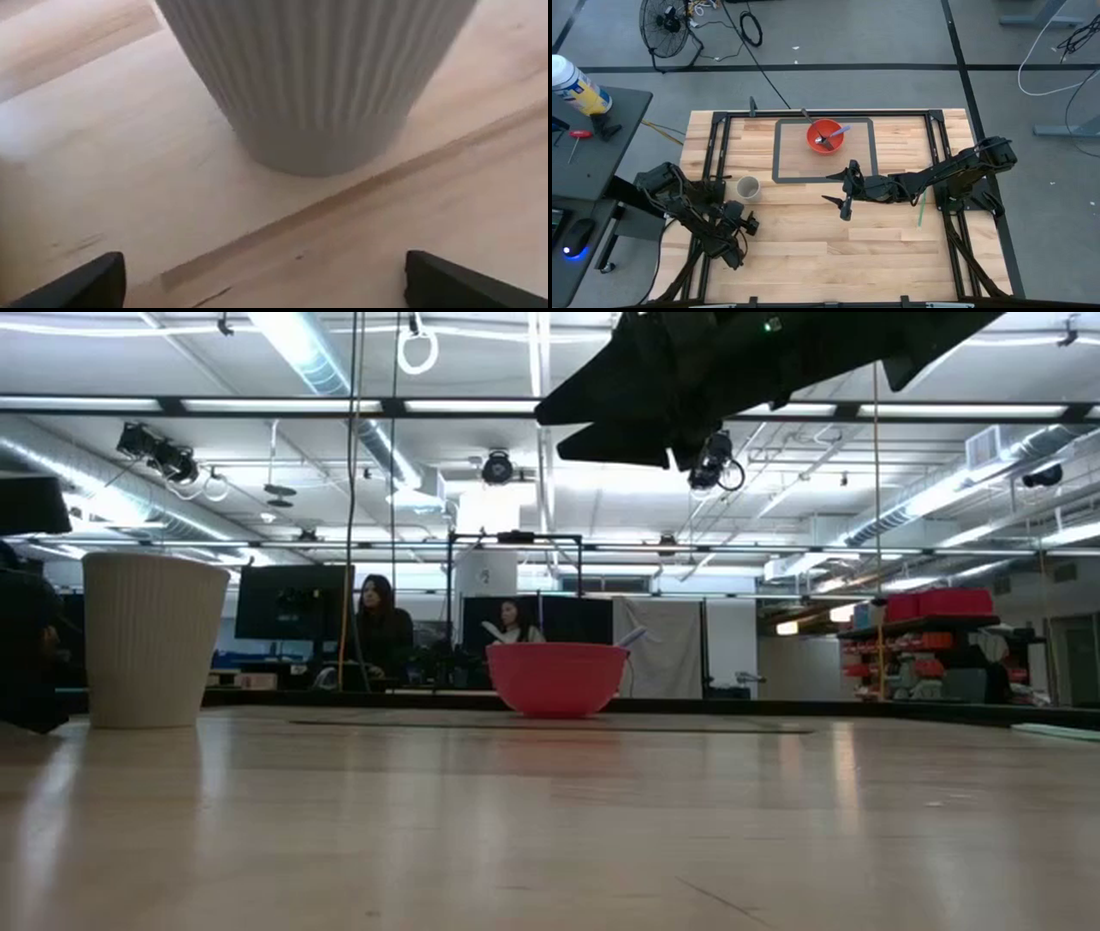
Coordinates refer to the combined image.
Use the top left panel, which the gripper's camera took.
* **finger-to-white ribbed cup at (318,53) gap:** 2 inches
